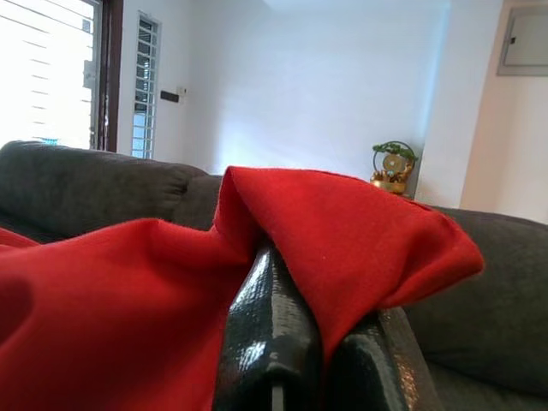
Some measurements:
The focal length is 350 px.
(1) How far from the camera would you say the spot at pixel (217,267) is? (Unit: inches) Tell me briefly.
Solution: The camera is separated from the spot at pixel (217,267) by 4 in.
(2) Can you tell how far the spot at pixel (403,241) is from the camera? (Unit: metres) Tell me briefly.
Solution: Relative to the camera, the spot at pixel (403,241) sits at a depth of 0.06 m.
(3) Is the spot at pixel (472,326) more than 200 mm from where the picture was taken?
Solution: Yes.
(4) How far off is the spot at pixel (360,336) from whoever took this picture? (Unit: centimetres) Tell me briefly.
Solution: In this image, the depth of the spot at pixel (360,336) is roughly 5 cm.
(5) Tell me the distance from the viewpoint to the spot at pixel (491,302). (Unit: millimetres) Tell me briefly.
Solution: The spot at pixel (491,302) sits 459 mm from the camera.
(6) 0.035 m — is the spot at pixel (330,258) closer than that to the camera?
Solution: No.
